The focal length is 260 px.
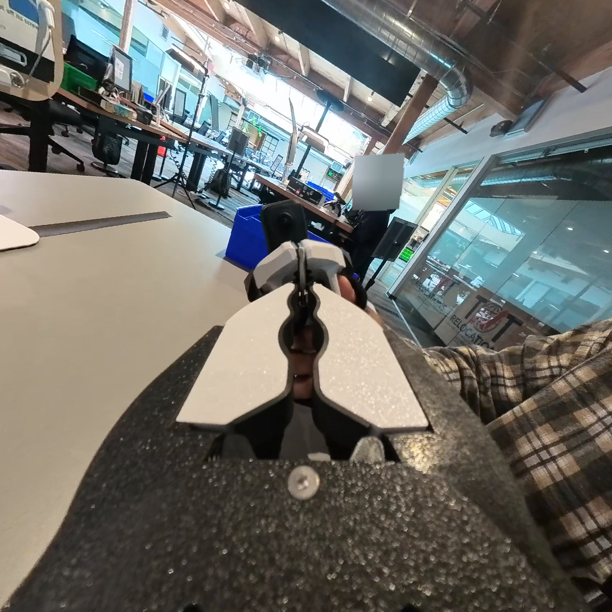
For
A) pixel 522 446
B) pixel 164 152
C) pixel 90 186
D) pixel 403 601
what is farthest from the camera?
pixel 164 152

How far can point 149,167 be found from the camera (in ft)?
9.53

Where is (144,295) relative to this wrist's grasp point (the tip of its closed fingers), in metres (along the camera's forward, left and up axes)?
(0.179, 0.202, 0.004)

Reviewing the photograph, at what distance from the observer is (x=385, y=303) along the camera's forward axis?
4032 mm

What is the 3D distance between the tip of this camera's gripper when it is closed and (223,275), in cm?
36.3

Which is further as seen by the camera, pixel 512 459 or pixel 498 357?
pixel 498 357

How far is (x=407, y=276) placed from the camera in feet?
13.97

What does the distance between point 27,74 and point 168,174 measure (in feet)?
14.82

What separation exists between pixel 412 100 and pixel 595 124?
193.4 centimetres

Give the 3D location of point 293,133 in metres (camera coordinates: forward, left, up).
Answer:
(2.105, 0.106, 1.413)

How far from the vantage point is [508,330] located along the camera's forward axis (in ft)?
7.76

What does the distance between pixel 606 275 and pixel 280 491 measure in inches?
104.78

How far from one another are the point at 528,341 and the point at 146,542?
0.47 meters

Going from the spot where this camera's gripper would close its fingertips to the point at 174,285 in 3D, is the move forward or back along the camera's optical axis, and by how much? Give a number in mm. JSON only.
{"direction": "forward", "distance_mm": 226}

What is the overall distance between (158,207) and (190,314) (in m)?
0.41

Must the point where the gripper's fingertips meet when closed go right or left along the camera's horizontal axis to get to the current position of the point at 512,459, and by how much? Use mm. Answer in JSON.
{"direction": "right", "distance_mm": 240}

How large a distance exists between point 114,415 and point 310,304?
18.1cm

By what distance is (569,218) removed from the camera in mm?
2149

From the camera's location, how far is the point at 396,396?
71 millimetres

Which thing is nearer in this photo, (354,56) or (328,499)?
(328,499)

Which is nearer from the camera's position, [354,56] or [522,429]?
[522,429]

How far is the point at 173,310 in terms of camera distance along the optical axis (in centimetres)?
32.3

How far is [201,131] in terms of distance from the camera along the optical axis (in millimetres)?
4285

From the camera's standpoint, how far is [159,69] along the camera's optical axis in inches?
193.56

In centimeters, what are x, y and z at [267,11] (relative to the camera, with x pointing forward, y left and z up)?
(322.1, 47.8, 369.7)

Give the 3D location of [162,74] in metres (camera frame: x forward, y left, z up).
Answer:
(4.799, 2.684, 4.334)

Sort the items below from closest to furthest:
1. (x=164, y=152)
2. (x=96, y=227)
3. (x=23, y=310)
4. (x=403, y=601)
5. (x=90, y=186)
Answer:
(x=403, y=601), (x=23, y=310), (x=96, y=227), (x=90, y=186), (x=164, y=152)
